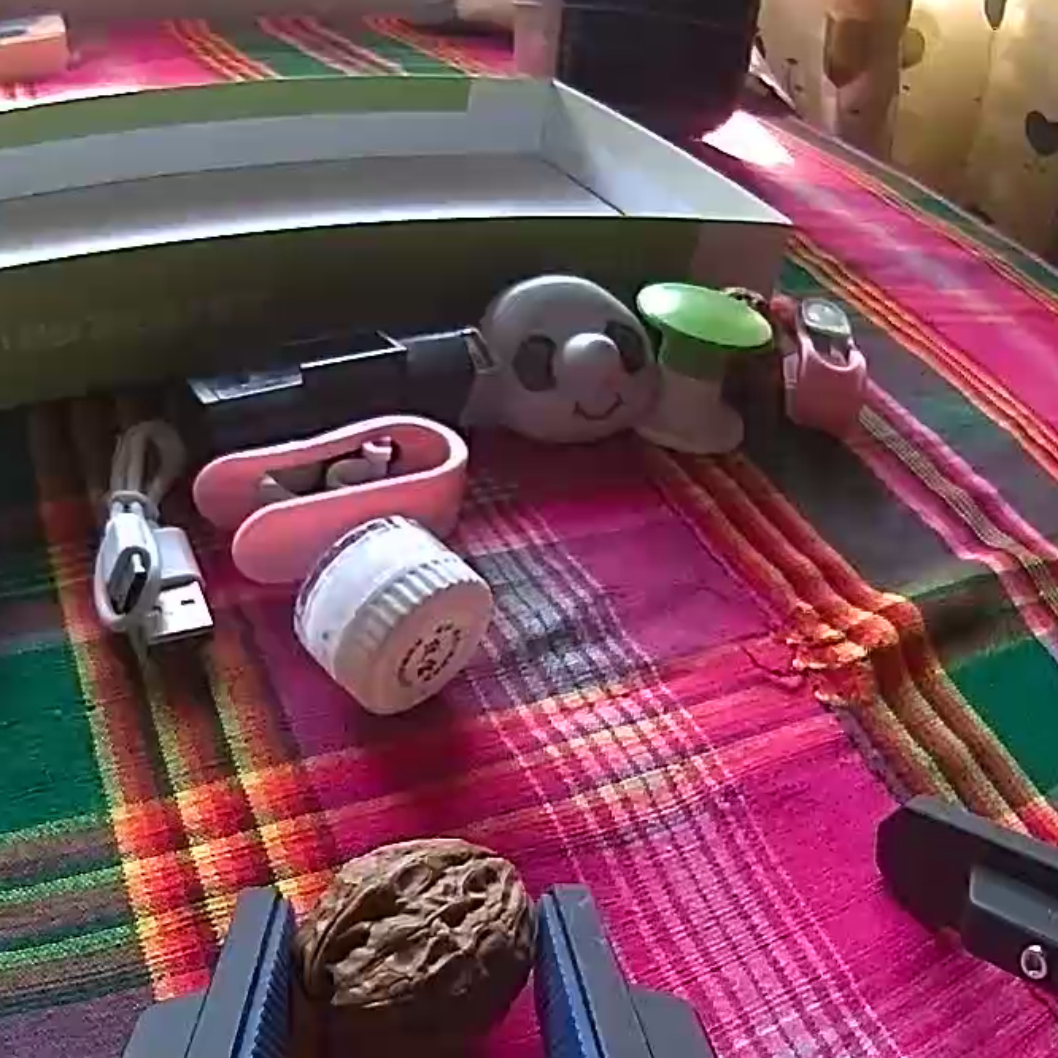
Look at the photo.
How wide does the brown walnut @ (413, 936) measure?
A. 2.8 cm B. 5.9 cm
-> A.
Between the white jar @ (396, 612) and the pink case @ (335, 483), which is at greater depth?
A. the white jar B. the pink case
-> B.
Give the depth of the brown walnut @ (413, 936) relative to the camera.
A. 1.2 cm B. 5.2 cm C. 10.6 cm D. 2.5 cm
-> C.
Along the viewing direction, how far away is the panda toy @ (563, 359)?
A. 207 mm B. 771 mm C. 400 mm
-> A.
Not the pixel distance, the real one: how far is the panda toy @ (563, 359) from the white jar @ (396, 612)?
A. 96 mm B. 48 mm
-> A.
